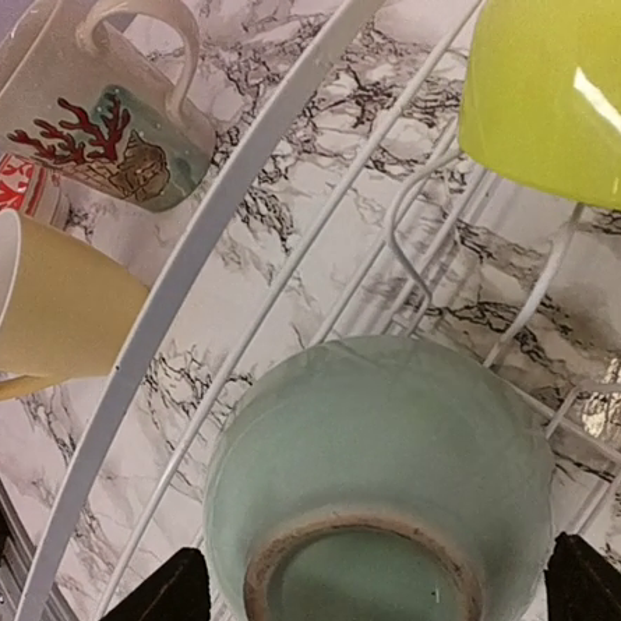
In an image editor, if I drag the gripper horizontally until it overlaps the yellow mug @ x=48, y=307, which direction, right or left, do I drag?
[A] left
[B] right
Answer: [A] left
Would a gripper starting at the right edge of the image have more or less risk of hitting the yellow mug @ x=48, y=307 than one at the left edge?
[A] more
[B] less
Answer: [B] less
